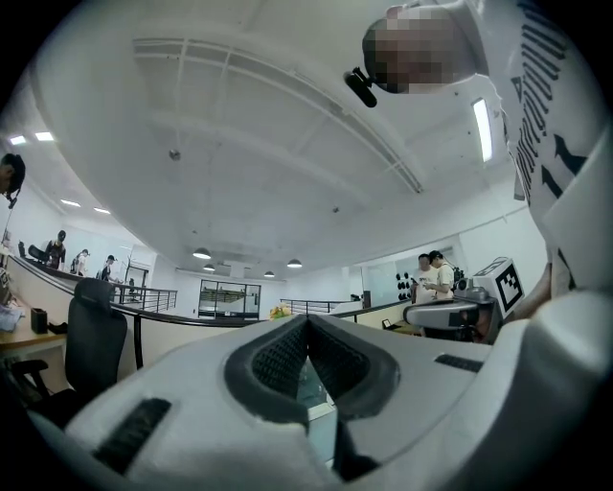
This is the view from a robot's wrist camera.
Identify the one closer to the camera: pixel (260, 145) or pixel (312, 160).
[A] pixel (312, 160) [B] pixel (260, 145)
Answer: B
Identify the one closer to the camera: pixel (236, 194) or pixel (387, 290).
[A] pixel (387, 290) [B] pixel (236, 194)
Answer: B
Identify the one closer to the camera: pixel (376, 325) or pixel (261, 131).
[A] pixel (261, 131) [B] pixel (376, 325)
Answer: B
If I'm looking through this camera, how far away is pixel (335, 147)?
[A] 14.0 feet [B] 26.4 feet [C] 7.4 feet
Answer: C
